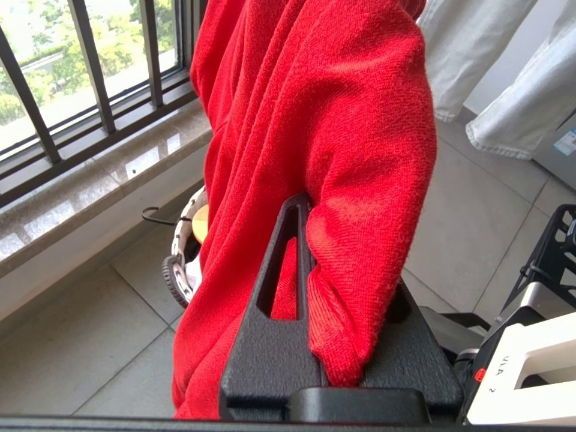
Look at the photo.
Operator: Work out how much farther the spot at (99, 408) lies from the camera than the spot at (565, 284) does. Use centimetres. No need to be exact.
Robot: 19
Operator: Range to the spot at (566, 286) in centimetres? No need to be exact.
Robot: 64
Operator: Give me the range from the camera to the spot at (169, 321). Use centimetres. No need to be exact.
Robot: 97
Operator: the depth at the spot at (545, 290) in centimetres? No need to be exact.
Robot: 62
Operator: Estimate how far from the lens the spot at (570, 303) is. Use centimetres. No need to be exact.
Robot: 62
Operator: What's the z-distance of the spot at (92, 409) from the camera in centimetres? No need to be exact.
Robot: 85
